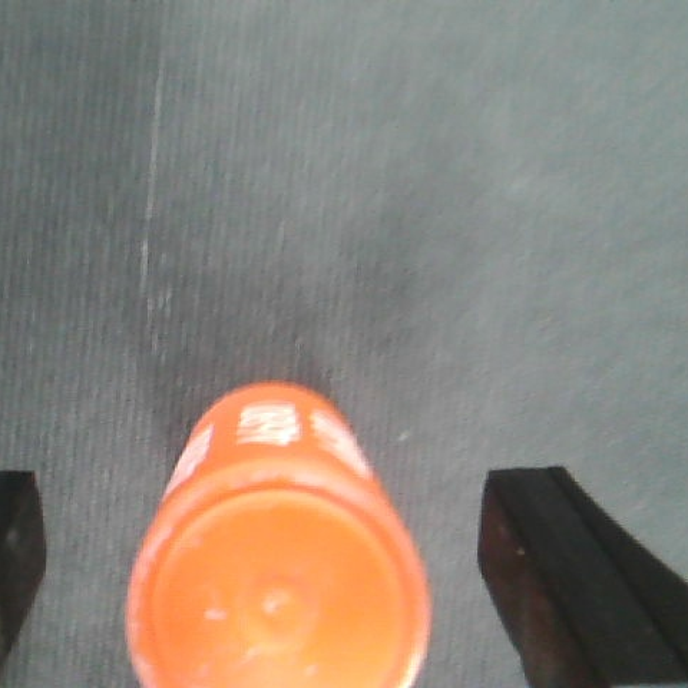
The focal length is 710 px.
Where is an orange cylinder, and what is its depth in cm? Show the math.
Location: (280, 572)
Opposite edges: (146, 535), (407, 535)
Size in the image = 407 − 146 = 261 px
True size ≈ 4.1 cm
Distance from the camera = focal length × true size ÷ size in the image = 710 × 4.1 ÷ 261 = 11.2 cm
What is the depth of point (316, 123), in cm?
18.0
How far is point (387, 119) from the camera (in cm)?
17.9
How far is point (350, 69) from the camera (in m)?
0.179
